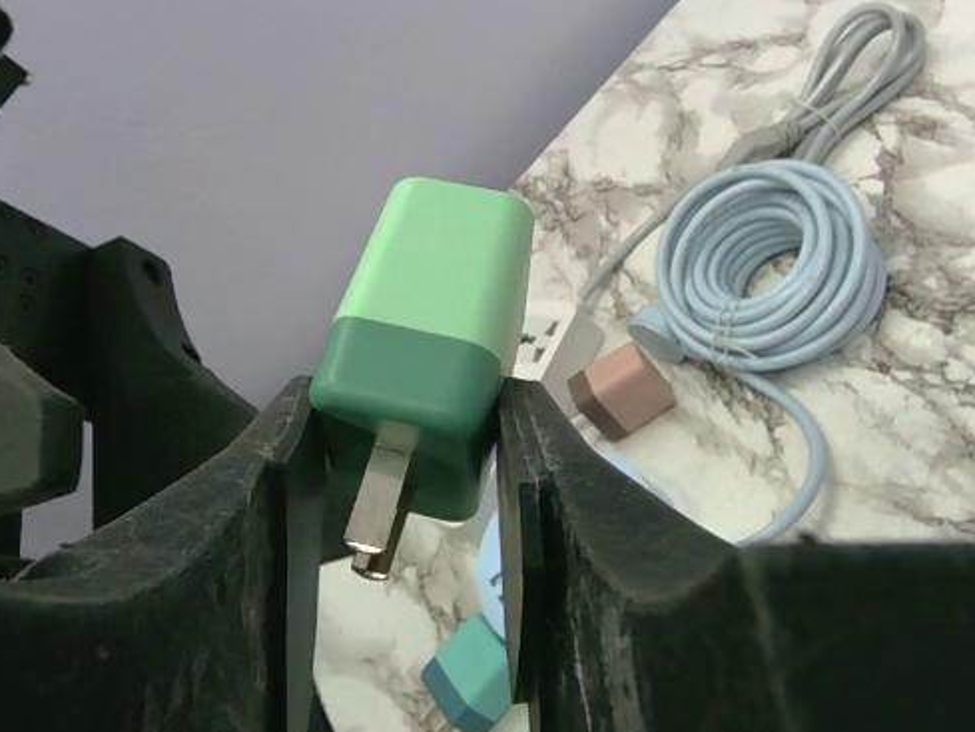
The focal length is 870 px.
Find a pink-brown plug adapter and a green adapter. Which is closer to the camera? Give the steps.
Pink-brown plug adapter: at (623, 393), depth ≈ 47.0 cm
Green adapter: at (417, 358), depth ≈ 12.5 cm
Comparison: 12.5 < 47.0
Closer to the camera: green adapter
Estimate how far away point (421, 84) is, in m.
0.724
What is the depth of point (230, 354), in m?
0.735
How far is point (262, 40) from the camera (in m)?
0.661
